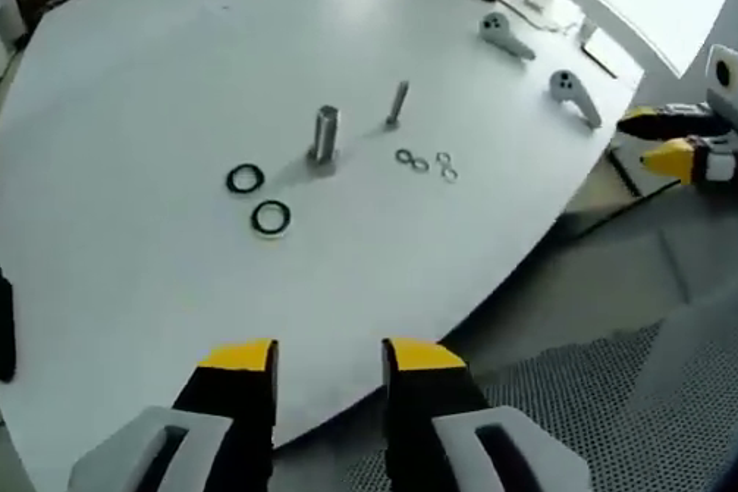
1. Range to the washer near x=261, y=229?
0.260 m
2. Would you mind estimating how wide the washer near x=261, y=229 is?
0.035 m
